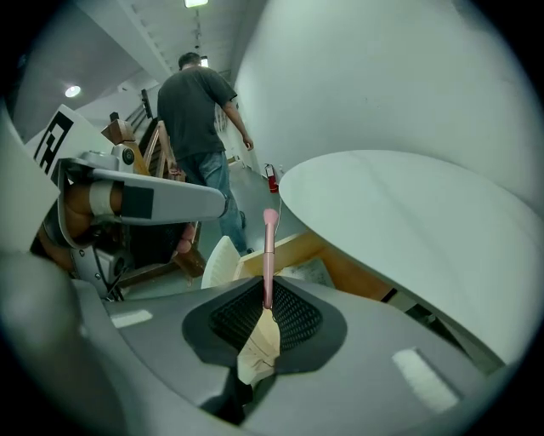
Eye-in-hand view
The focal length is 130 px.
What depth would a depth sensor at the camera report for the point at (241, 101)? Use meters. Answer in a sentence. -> The point at (241, 101) sits about 2.05 m away.
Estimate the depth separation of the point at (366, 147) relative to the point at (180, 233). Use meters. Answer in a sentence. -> Depth difference is 0.38 m.
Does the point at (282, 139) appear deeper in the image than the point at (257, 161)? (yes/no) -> No
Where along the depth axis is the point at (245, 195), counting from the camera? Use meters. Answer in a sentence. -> The camera is 2.23 m from the point at (245, 195).
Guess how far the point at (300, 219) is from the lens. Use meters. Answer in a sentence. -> It's roughly 0.14 m from the lens.
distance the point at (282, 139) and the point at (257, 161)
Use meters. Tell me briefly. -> roughly 1.58 m
